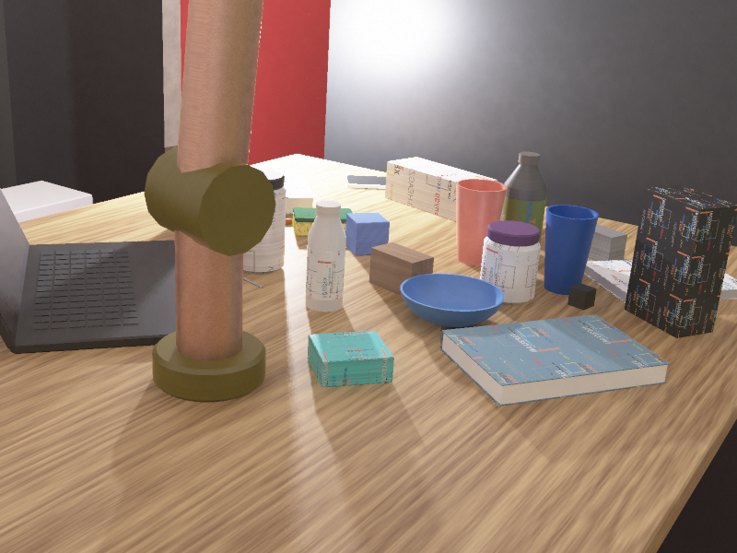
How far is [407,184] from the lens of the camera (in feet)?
5.210

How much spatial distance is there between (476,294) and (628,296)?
19.8cm

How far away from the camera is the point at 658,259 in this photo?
3.687 feet

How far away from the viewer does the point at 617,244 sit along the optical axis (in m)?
1.354

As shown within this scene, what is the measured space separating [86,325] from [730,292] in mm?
836

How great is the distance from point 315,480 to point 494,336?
0.327 metres

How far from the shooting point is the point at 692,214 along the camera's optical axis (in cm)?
106.6

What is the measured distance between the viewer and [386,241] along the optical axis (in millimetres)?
1335

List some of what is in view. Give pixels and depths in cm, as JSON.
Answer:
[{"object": "block", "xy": [397, 265], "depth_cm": 118.3}]

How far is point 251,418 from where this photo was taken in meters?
0.865

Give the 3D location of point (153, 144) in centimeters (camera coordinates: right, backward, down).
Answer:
(-90.5, -387.1, -55.6)

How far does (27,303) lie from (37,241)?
0.871 ft

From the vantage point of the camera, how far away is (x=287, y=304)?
113.8 cm

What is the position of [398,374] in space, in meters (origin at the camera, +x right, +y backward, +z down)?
(0.032, -0.972, 0.104)

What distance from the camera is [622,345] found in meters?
1.022

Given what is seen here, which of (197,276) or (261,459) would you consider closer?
(261,459)

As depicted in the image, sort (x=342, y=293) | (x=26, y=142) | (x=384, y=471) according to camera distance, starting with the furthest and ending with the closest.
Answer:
(x=26, y=142), (x=342, y=293), (x=384, y=471)

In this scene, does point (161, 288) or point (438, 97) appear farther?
point (438, 97)
